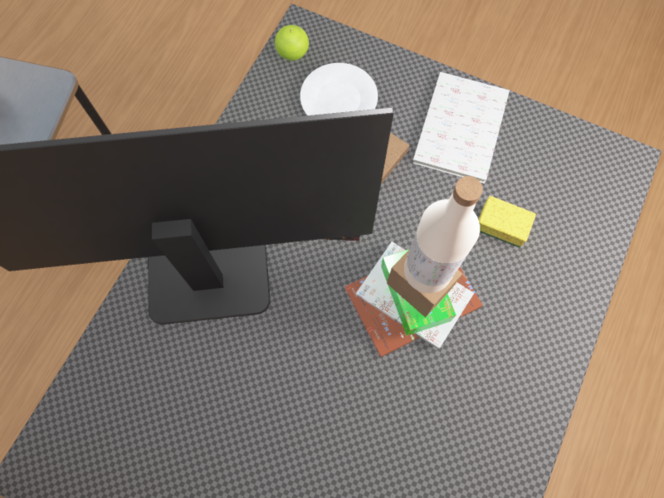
**Question:** distance from camera to the book near (461, 127)? (in inches) Digits only.
**Answer:** 47.5

**Question:** How far from the camera would you say the monitor near (193, 202) is? (in inches) Digits only.
**Answer:** 31.9

**Question:** If you measured from the camera, would the bottle near (444, 238) or the spot at pixel (390, 74) be closer?
**Answer:** bottle near (444, 238)

**Question:** From where this photo was taken, how far away is the sponge near (505, 222)? (in inches) Digits only.
**Answer:** 43.8

**Question:** Say whether the spot at pixel (393, 36) sits closer to the lens than the spot at pixel (525, 337) does.
**Answer:** No.

**Question:** How far away does the spot at pixel (452, 59) sit from the point where this was shot? (in inches) Digits only.
**Answer:** 89.0

